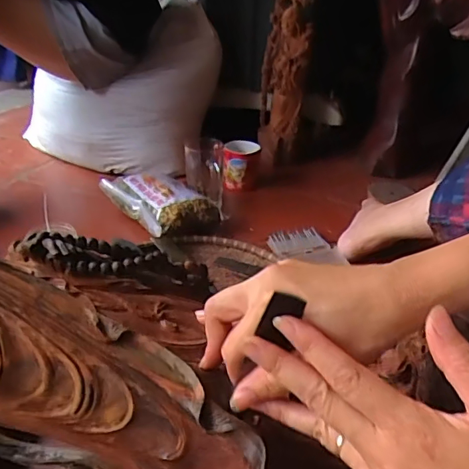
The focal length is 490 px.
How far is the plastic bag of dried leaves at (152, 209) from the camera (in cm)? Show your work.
Endpoints: (99, 183), (219, 220)
Actual span ≈ 23.6 cm
Span in pixels = √((219 − 99)² + (220 − 183)²) = 126 px
Distance from the camera = focal length × actual span ÷ span in pixels = 490 × 23.6 ÷ 126 = 91.8 cm
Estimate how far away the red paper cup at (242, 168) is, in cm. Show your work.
Endpoints: (241, 140), (241, 190)
Actual span ≈ 10.7 cm
Span in pixels = 190 − 140 = 50 px
Distance from the camera = focal length × actual span ÷ span in pixels = 490 × 10.7 ÷ 50 = 104.9 cm
